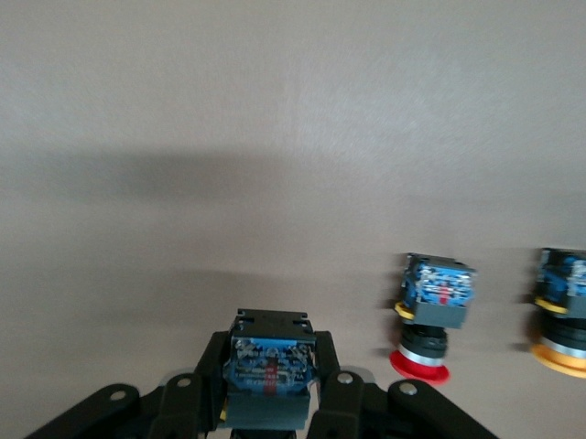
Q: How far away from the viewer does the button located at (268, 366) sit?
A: 13.5 cm.
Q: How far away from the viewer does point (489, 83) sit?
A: 21.2 cm.
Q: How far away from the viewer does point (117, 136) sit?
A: 21.4 cm.
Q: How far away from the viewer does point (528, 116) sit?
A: 21.6 cm.
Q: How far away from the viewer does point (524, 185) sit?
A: 22.5 cm.
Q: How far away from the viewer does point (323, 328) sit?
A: 24.3 cm.
